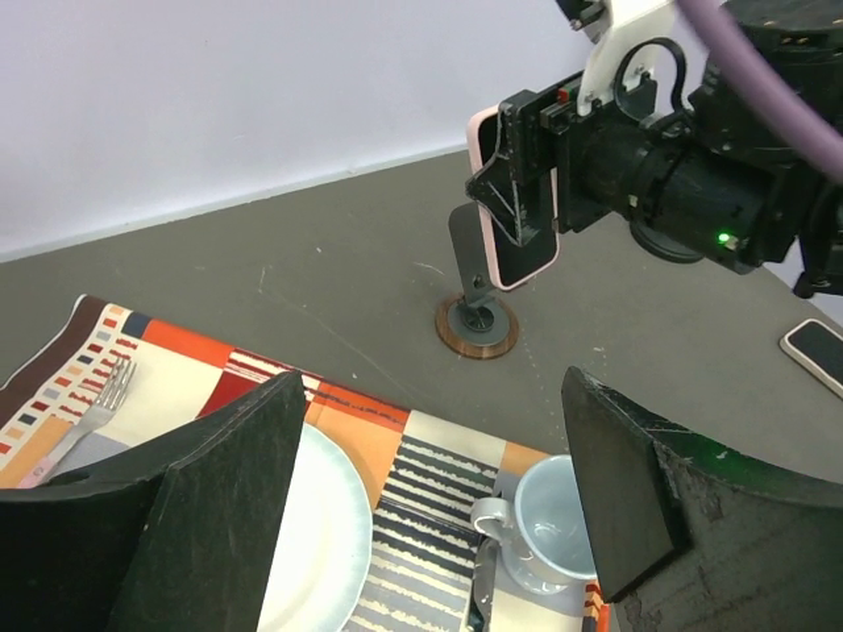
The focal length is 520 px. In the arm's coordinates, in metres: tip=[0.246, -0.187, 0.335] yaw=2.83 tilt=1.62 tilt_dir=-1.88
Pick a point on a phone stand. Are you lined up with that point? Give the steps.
Phone stand: at (476, 323)
Where the gripper would land if it went straight down: (382, 626)
Offset right in the image ≈ 0.081 m
Offset up in the image ≈ 0.293 m
Image right, in the arm's axes = (cos(yaw), sin(yaw)) = (cos(2.83), sin(2.83)) = (-0.952, 0.307)
Image up, in the arm's axes = (-sin(yaw), cos(yaw)) = (-0.307, -0.952)
Move = offset right · image right + offset up · image up = 0.081 · (-0.952, 0.307) + 0.293 · (-0.307, -0.952) = (-0.167, -0.254) m
Goal = tip + move = (0.246, -0.187) + (-0.167, -0.254) = (0.079, -0.441) m
Distance to move = √((-0.167)² + (-0.254)²) = 0.304 m
Lined up (within 0.02 m)? 0.304 ≥ 0.02, so no
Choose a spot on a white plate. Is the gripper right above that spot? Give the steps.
White plate: at (323, 552)
Where the gripper would land if it went straight down: (382, 626)
Offset right in the image ≈ -0.049 m
Offset up in the image ≈ 0.044 m
Image right, in the arm's axes = (cos(yaw), sin(yaw)) = (cos(2.83), sin(2.83)) = (-0.952, 0.307)
Image up, in the arm's axes = (-sin(yaw), cos(yaw)) = (-0.307, -0.952)
Move = offset right · image right + offset up · image up = -0.049 · (-0.952, 0.307) + 0.044 · (-0.307, -0.952) = (0.033, -0.057) m
Goal = tip + move = (0.246, -0.187) + (0.033, -0.057) = (0.279, -0.244) m
Distance to move = √(0.033² + (-0.057)²) = 0.066 m
Lined up (within 0.02 m)? 0.066 ≥ 0.02, so no
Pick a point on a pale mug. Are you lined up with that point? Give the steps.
Pale mug: at (540, 529)
Where the gripper would land if it went straight down: (382, 626)
Offset right in the image ≈ 0.123 m
Offset up in the image ≈ 0.070 m
Image right, in the arm's axes = (cos(yaw), sin(yaw)) = (cos(2.83), sin(2.83)) = (-0.952, 0.307)
Image up, in the arm's axes = (-sin(yaw), cos(yaw)) = (-0.307, -0.952)
Move = offset right · image right + offset up · image up = 0.123 · (-0.952, 0.307) + 0.070 · (-0.307, -0.952) = (-0.139, -0.029) m
Goal = tip + move = (0.246, -0.187) + (-0.139, -0.029) = (0.107, -0.216) m
Distance to move = √((-0.139)² + (-0.029)²) = 0.142 m
Lined up (within 0.02 m)? 0.142 ≥ 0.02, so no
